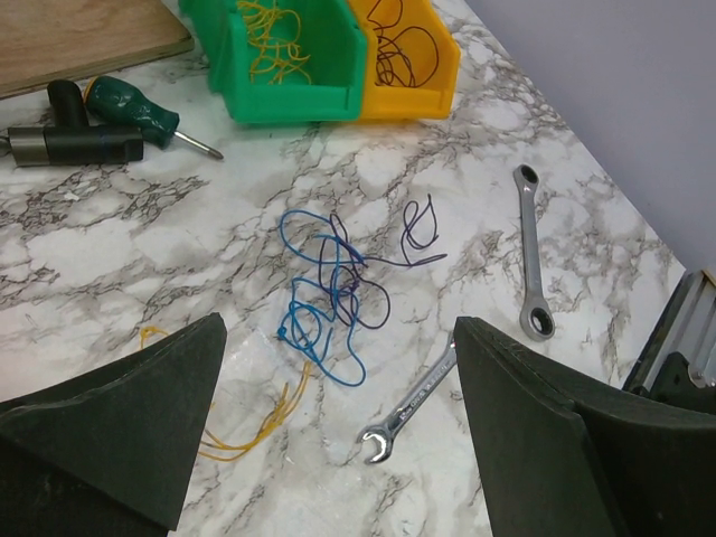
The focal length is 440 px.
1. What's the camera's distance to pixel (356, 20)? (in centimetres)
38.2
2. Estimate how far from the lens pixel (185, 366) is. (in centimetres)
11.3
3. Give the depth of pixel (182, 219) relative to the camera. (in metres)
0.316
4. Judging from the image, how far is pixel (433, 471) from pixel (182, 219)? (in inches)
10.2
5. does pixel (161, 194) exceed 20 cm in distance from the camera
yes
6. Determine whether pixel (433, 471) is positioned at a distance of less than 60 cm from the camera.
yes
